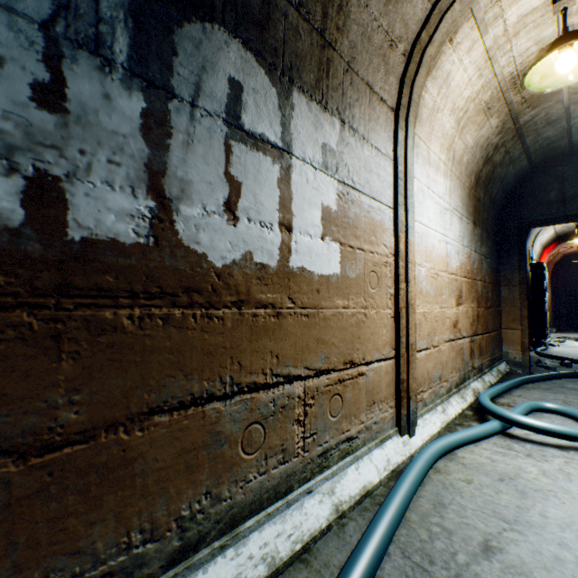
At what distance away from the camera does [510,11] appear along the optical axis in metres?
2.04

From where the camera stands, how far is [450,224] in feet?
9.20

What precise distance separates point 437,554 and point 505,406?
7.30 feet

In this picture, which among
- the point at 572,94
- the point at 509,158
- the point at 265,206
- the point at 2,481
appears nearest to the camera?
the point at 2,481

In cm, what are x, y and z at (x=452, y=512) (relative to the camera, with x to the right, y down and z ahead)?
(75, 103, 133)

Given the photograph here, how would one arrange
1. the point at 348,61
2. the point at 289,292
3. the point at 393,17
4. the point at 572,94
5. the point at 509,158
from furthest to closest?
the point at 509,158 → the point at 572,94 → the point at 393,17 → the point at 348,61 → the point at 289,292

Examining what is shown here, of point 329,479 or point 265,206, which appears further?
point 329,479

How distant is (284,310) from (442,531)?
1.15m

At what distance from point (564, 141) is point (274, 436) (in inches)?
198

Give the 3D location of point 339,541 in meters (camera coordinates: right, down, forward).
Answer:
(0.20, 1.02, 1.16)

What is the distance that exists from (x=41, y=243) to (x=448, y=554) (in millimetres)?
1689

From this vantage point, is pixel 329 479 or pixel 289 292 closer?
pixel 289 292

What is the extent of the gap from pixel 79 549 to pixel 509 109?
14.1ft

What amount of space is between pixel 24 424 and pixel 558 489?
2304 millimetres

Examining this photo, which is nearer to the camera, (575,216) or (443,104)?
(443,104)

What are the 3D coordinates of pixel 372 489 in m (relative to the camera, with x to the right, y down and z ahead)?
(0.42, 1.02, 1.47)

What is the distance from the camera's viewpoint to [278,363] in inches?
46.1

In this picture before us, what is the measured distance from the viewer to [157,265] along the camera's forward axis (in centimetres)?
85

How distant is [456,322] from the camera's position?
112 inches

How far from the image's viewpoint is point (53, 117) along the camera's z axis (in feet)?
2.26

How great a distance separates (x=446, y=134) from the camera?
2600 millimetres

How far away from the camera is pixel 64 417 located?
27.0 inches

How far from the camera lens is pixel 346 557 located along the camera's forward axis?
3.57ft
